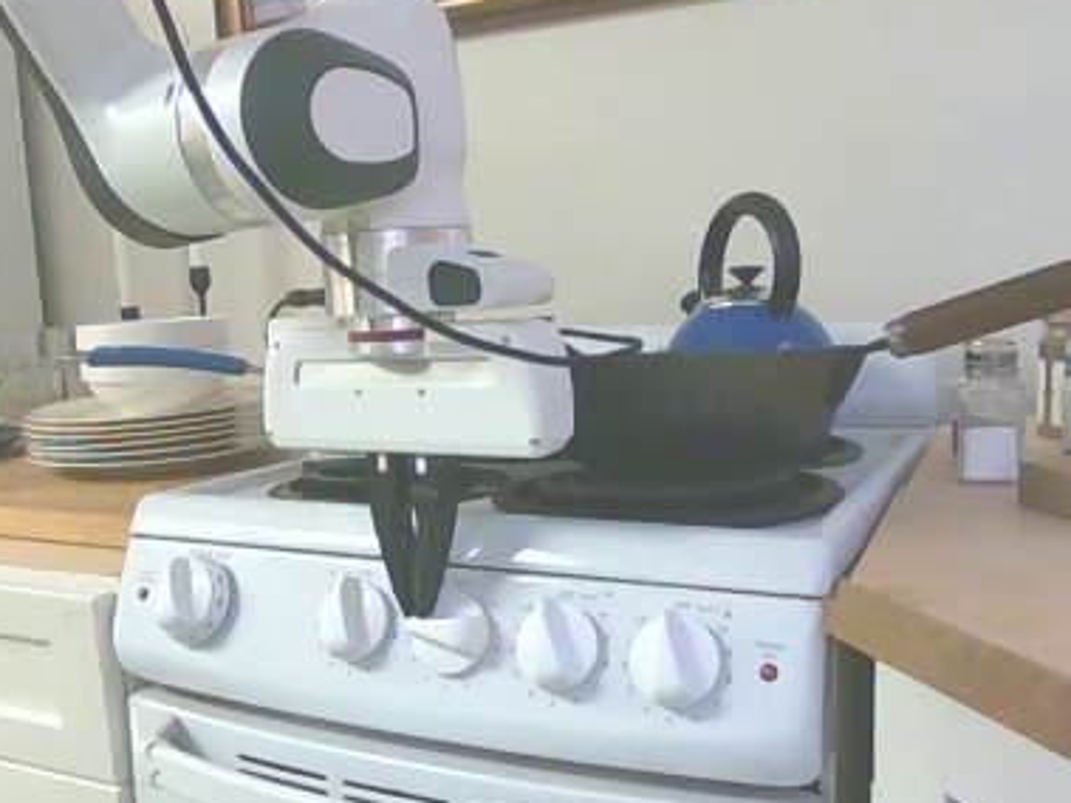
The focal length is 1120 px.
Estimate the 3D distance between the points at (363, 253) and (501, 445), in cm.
12.7
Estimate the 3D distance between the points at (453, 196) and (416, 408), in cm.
11.9
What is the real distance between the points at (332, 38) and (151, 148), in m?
0.105
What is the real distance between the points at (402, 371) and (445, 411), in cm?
3.7
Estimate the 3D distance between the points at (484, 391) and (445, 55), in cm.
18.5
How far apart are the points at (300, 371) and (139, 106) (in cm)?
18.2
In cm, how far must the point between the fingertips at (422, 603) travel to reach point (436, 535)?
4.6
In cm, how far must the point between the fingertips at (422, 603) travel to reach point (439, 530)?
4.8
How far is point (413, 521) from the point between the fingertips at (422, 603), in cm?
5.3
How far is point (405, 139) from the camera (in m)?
0.564
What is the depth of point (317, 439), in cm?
66.8
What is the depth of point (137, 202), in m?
0.580
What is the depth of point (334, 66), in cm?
52.6
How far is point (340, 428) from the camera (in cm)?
65.6
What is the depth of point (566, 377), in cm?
60.7
